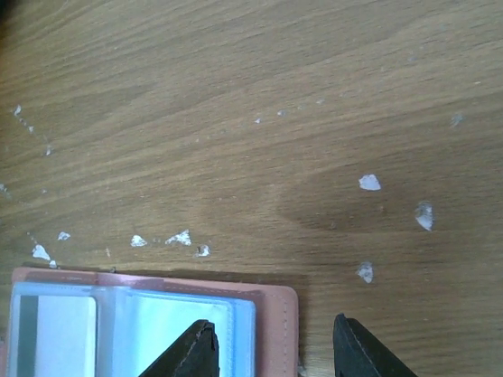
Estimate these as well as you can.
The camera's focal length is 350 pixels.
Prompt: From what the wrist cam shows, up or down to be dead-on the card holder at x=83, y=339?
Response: Down, in its own frame.

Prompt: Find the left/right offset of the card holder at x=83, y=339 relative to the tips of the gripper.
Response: Around 86 millimetres to the left.

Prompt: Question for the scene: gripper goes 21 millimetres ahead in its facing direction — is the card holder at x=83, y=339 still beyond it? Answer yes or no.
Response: yes

